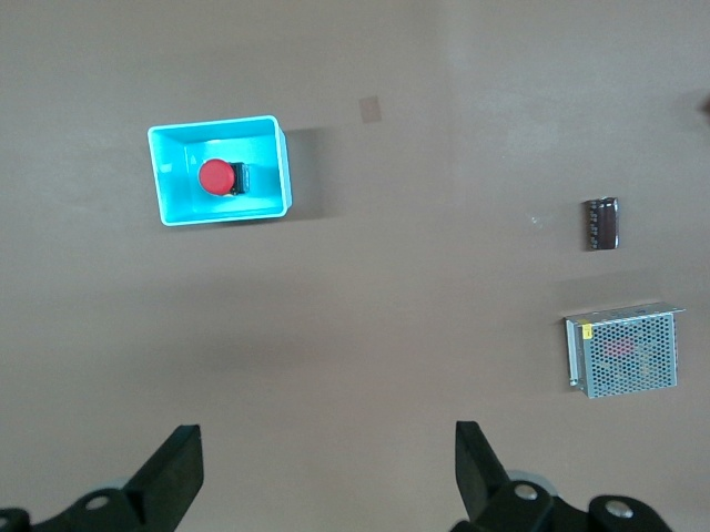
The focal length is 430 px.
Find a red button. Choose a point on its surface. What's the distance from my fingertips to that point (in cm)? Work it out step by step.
Where the fingertips would meet: at (331, 433), depth ≈ 16.4 cm
Red button: at (215, 172), depth ≈ 46.6 cm
Ahead = object depth - fingertip depth = 46.6 - 16.4 = 30.2 cm
Right of the fingertips ≈ -14.5 cm
Down from the fingertips ≈ -16.9 cm
Straight-line distance = sqrt(ahead^2 + right^2 + down^2) = sqrt(30.2^2 + (-14.5)^2 + (-16.9)^2) = 37.5 cm
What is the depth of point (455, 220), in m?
0.54
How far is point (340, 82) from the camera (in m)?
0.52
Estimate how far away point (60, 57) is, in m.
0.52
